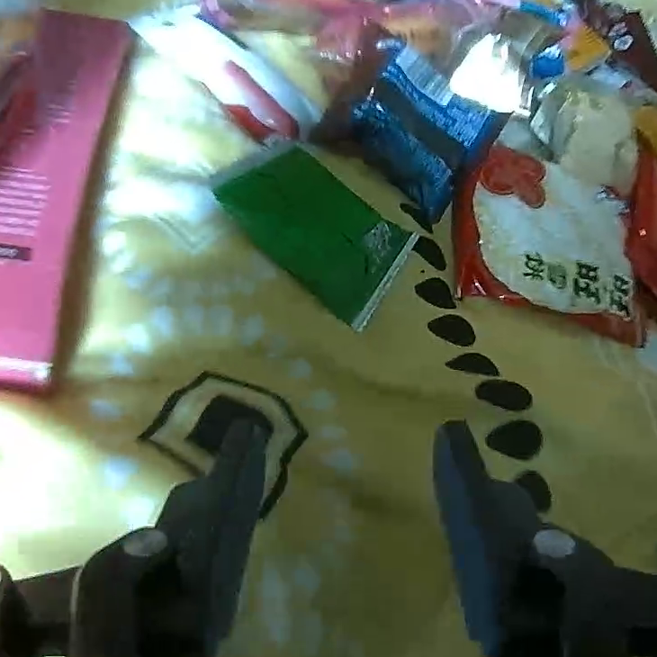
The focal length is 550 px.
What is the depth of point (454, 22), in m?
0.224
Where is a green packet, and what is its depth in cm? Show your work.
Pixel: (313, 234)
Opposite edges: (242, 170), (390, 286)
Size in the image = √((390 − 242)² + (286 − 170)²) = 188 px
True size ≈ 6.7 cm
Distance = focal length × true size / size in the image = 550 × 6.7 / 188 = 19.6 cm
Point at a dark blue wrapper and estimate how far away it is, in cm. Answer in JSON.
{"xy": [420, 130], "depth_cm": 21.2}
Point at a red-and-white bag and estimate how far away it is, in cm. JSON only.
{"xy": [546, 238], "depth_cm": 21.4}
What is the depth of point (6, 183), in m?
0.145
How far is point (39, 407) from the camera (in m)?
0.122
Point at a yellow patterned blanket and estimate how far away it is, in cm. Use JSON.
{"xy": [313, 544], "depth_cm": 12.8}
